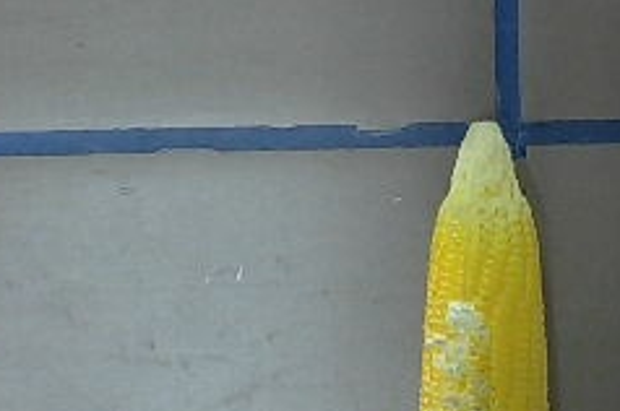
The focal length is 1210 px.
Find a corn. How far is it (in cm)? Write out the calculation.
Position in the image: (488, 347)
Edges: (423, 357), (545, 357)
Span in the image = 545 - 423 = 122 px
Physical span: about 5.0 cm
Depth = focal length * physical span / span in the image = 1210 * 5.0 / 122 = 49.6 cm
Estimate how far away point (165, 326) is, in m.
0.499
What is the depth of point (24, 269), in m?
0.495
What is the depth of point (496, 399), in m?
0.478
